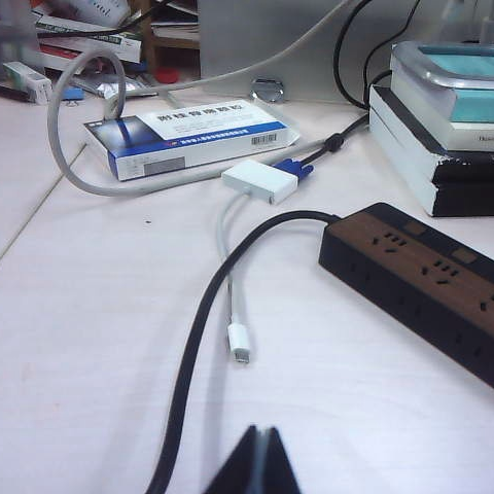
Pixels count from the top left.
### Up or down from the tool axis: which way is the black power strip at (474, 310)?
Down

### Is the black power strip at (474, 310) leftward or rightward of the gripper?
Right

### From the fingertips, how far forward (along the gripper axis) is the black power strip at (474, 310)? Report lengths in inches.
~6.4 inches

